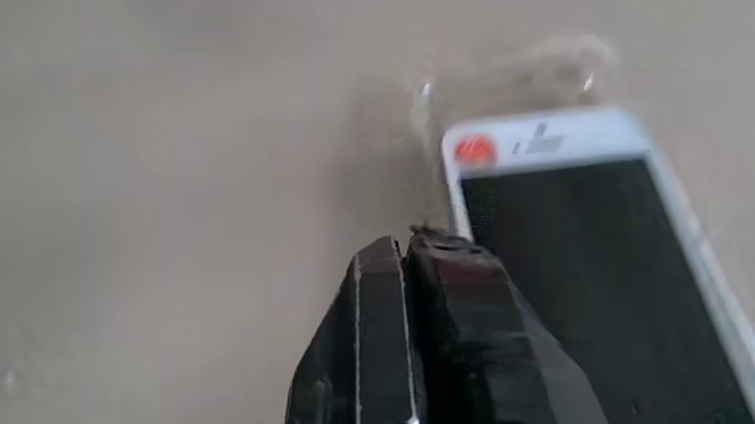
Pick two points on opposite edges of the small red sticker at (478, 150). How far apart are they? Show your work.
Real span ≈ 1.1 cm
Opposite edges: (455, 150), (495, 150)
Span in pixels = 495 − 455 = 40 px
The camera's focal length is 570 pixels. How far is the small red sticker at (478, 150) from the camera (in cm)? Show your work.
Distance from the camera = focal length × real span ÷ span in pixels = 570 × 1.1 ÷ 40 = 15.7 cm
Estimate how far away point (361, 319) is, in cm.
6.8
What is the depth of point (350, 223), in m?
0.159
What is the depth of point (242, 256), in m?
0.160
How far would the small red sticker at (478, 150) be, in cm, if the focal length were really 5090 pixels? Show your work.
Distance from the camera = focal length × real span ÷ span in pixels = 5090 × 1.1 ÷ 40 = 140.0 cm
